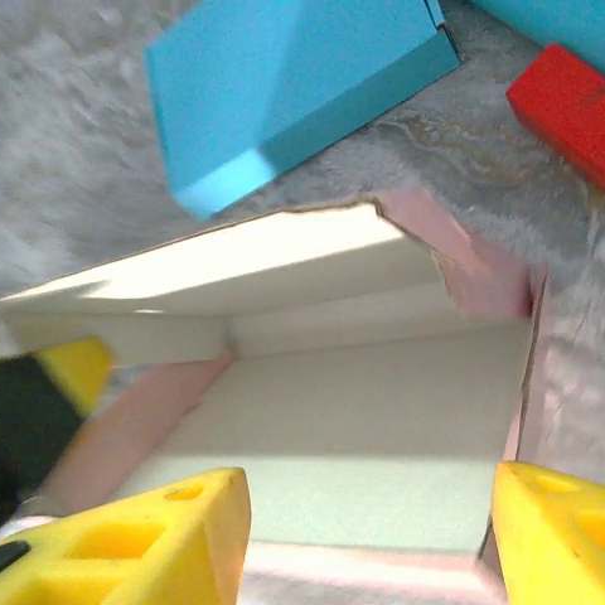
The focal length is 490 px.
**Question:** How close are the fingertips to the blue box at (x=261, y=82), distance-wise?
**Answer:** approx. 27.1cm

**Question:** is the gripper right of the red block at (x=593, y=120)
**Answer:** no

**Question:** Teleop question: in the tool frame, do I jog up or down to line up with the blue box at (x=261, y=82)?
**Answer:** up

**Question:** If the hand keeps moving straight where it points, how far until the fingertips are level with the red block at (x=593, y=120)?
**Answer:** approx. 14.8cm

